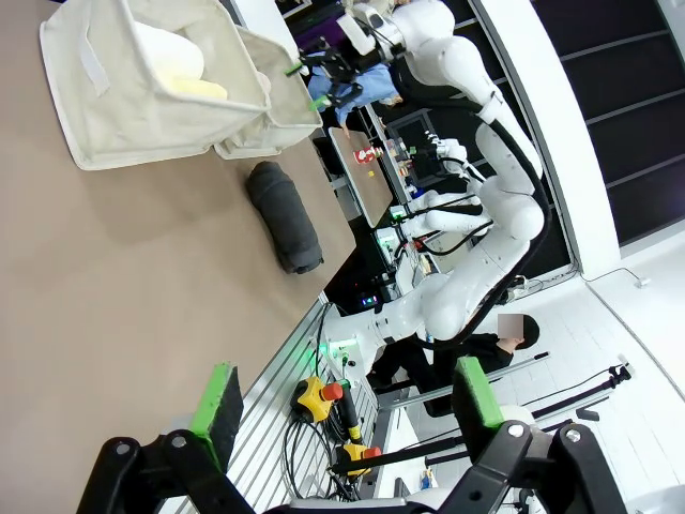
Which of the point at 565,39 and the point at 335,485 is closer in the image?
the point at 335,485

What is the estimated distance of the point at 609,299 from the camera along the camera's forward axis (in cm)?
308.3

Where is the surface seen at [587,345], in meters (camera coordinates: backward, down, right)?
(-2.732, 0.682, 2.038)

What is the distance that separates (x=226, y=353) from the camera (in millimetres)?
471

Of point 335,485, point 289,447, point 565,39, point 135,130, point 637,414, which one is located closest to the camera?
point 135,130

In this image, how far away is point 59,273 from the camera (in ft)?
0.935

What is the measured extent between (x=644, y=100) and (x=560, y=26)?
1246 mm

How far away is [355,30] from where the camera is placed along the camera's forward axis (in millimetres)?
561

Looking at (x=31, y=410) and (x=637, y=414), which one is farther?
(x=637, y=414)

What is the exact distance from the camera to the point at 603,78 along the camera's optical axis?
3.134 metres

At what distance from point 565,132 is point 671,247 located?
1.754 metres

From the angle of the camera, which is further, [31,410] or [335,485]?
[335,485]

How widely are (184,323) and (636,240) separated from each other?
15.506 ft

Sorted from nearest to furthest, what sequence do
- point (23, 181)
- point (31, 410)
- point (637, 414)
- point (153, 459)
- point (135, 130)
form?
point (153, 459)
point (31, 410)
point (23, 181)
point (135, 130)
point (637, 414)

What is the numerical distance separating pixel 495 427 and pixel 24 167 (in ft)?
1.336

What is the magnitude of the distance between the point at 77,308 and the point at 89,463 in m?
0.138

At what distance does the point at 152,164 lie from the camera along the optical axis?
1.501 ft

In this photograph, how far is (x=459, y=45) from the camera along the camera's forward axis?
0.588 meters

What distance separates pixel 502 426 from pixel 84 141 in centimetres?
43.1

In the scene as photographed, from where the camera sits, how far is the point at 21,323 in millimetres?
234

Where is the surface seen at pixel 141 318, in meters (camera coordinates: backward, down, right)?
(-0.364, 0.057, -0.208)

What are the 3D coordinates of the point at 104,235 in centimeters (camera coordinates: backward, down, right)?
(-35.0, -2.9, -24.7)

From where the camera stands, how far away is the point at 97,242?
13.36 inches
